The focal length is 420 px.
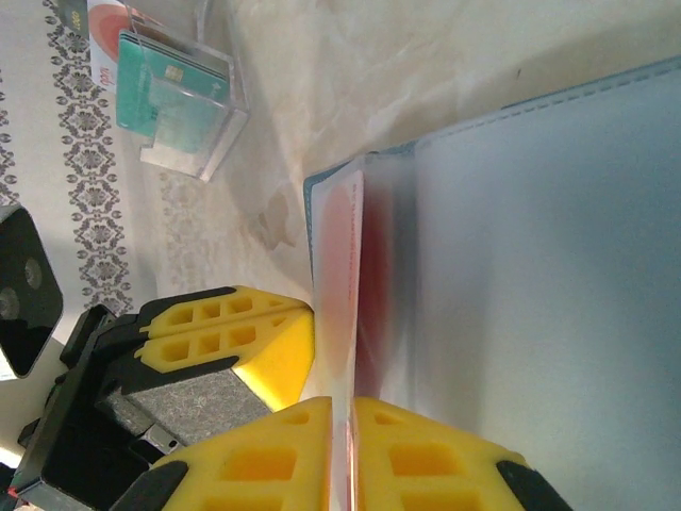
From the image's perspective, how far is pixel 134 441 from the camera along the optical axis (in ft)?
0.477

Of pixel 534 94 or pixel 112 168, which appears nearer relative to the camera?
pixel 534 94

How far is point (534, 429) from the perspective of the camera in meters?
0.082

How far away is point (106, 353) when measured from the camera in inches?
6.03

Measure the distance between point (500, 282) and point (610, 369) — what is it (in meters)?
0.025

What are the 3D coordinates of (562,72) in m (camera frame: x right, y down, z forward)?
(0.042, -0.035, 0.078)

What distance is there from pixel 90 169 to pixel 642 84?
753 mm

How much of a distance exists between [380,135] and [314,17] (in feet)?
0.201

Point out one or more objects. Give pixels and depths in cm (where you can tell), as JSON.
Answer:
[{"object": "frosted sleeve", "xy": [352, 277]}, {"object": "teal card", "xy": [160, 102], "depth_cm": 22.7}, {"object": "clear box", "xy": [213, 138]}]

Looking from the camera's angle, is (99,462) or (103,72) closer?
(99,462)

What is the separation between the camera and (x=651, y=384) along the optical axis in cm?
6.5

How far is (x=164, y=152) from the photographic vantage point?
27.6 cm

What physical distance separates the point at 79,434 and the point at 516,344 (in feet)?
0.431

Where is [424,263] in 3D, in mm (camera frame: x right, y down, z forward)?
(21, 1, 108)

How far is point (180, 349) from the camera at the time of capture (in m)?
0.150

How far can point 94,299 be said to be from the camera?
0.669 metres

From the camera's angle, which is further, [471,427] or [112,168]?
[112,168]

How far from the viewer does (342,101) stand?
14.4 cm
